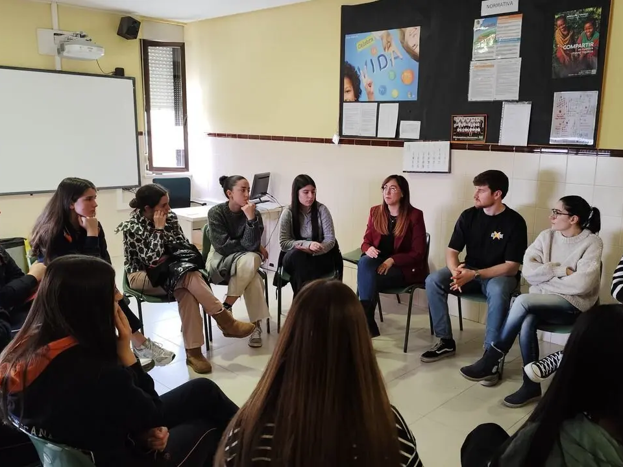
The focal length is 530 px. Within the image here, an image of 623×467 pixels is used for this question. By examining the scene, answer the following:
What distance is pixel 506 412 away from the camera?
2655 millimetres

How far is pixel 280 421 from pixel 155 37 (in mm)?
5526

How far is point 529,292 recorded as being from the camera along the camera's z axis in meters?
2.92

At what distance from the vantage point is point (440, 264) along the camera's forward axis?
407cm

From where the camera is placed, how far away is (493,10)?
138 inches

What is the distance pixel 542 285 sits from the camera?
2.92 metres

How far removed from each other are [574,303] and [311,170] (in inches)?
105

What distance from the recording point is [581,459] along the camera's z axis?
107 cm

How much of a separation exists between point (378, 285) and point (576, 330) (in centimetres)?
232

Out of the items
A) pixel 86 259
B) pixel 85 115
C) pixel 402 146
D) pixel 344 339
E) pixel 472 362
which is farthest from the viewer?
pixel 85 115

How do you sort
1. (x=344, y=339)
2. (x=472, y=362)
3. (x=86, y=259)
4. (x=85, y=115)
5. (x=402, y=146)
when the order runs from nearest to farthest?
(x=344, y=339) → (x=86, y=259) → (x=472, y=362) → (x=402, y=146) → (x=85, y=115)

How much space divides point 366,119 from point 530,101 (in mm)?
1350

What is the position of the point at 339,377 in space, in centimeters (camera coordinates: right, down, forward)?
(6, 29, 106)

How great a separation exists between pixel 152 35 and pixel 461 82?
11.6ft

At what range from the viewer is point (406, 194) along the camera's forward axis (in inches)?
143

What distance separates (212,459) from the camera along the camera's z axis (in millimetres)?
1733

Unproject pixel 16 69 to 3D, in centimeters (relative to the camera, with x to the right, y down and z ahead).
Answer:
(-263, -147, 494)

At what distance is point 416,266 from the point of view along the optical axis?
11.4 feet

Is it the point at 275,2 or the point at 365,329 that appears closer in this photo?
the point at 365,329

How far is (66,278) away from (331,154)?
11.2 ft

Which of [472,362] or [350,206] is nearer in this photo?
[472,362]

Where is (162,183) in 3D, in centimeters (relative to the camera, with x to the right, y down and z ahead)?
(-148, -50, 545)

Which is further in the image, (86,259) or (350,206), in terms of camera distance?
(350,206)
